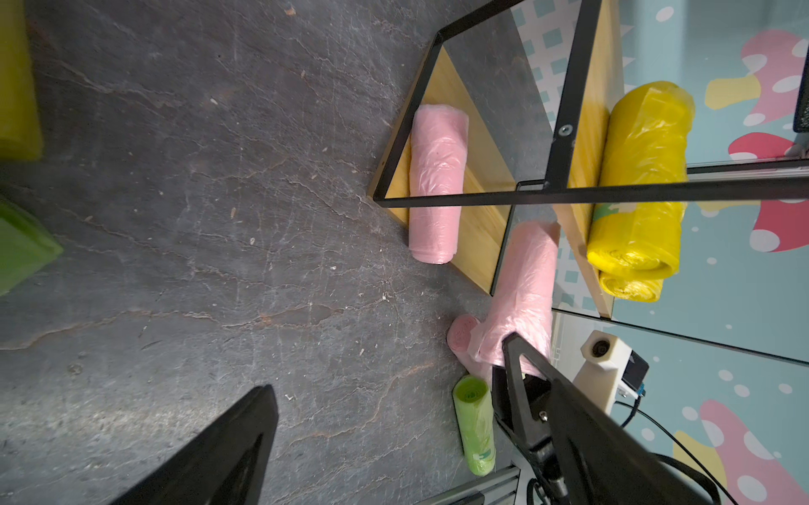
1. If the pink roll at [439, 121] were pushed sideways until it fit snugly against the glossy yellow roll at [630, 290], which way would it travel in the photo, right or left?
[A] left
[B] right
B
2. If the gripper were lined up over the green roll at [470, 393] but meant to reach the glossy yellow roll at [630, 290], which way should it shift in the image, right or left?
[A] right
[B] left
A
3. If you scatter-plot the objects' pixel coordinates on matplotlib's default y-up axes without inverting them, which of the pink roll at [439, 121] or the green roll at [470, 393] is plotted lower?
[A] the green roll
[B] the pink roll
B
